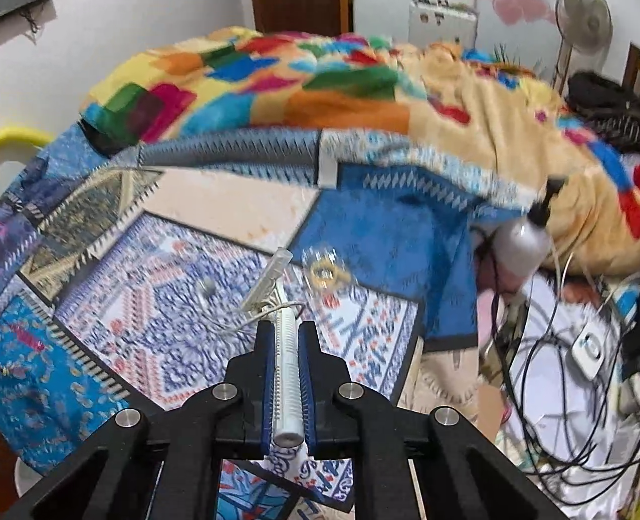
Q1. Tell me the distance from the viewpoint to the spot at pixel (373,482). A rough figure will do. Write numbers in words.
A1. forty-seven millimetres

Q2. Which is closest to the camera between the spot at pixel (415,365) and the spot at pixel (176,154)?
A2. the spot at pixel (415,365)

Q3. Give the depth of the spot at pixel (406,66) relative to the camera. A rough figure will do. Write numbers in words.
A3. seven hundred forty-one millimetres

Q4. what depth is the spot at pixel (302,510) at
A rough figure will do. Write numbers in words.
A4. one hundred fifty-four millimetres

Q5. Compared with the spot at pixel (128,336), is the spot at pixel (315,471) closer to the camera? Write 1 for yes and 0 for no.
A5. 1

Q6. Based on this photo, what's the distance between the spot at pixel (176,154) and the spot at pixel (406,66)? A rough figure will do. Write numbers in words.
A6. six hundred eighty millimetres

